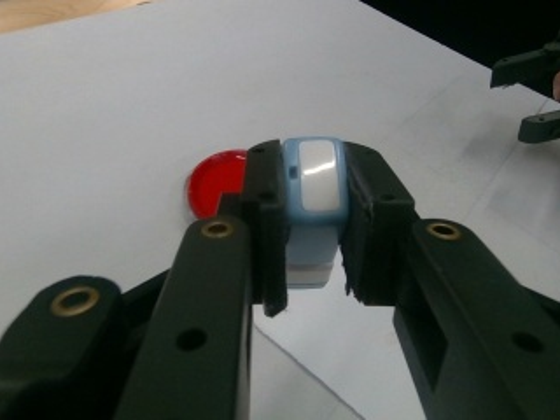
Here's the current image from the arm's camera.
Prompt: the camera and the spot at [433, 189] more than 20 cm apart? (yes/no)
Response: Yes.

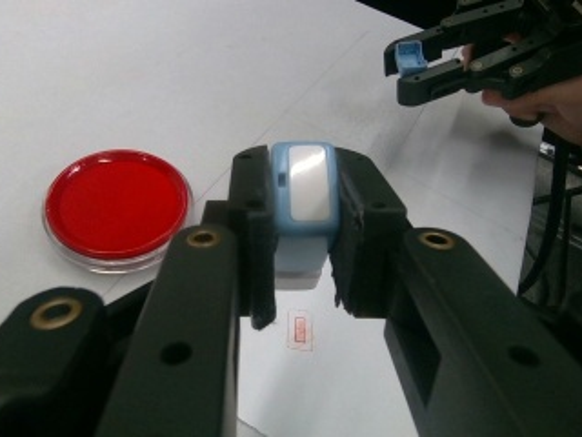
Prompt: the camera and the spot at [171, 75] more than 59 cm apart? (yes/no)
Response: No.

